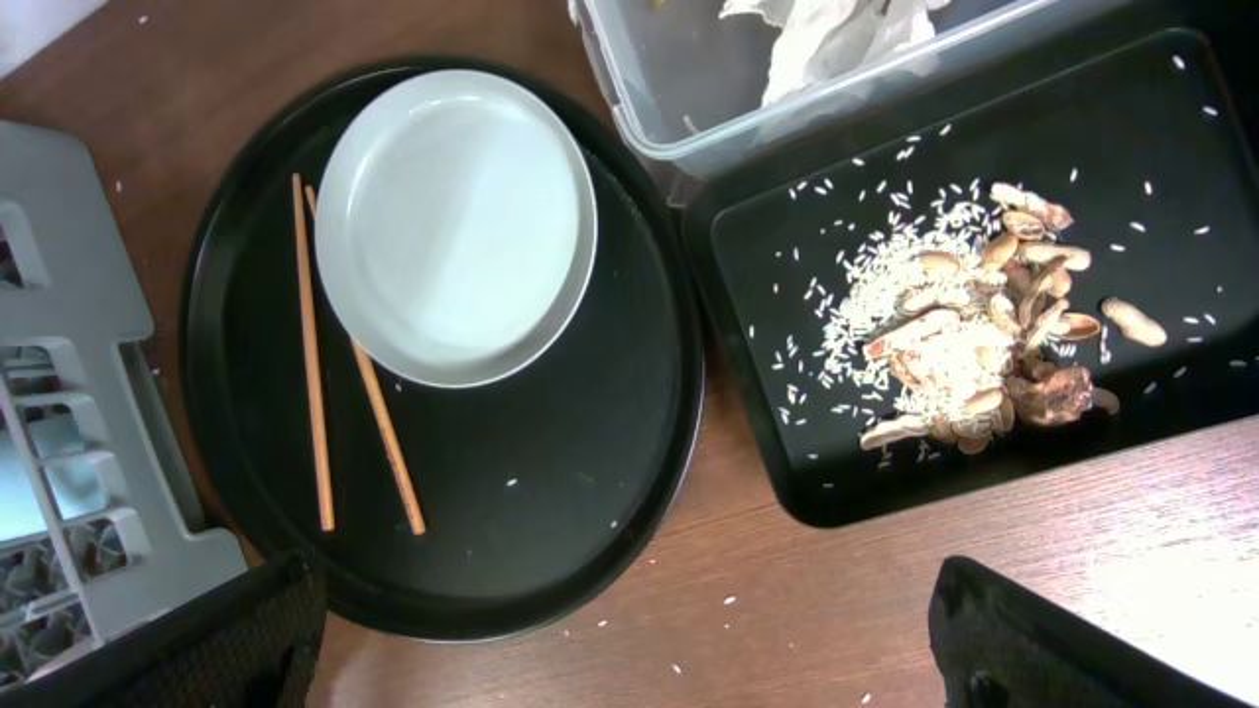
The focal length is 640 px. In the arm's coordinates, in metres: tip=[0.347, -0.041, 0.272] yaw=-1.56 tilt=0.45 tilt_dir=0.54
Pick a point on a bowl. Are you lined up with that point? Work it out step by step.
Bowl: pixel (457, 225)
Where the gripper would land: (741, 396)
Gap right in the picture ≈ -0.178 m
Gap up in the picture ≈ 0.101 m
Picture right, in the arm's axes = (cos(yaw), sin(yaw)) = (cos(-1.56), sin(-1.56)) = (0.011, -1.000)
Picture up, in the arm's axes = (-sin(yaw), cos(yaw)) = (1.000, 0.011)
Move = gap right · picture right + gap up · picture up = -0.178 · (0.011, -1.000) + 0.101 · (1.000, 0.011) = (0.099, 0.179) m
New position = tip + move = (0.347, -0.041) + (0.099, 0.179) = (0.446, 0.138) m
Distance to move = √(0.099² + 0.179²) = 0.205 m
Lined up (within 0.02 m)? 0.205 ≥ 0.02, so no
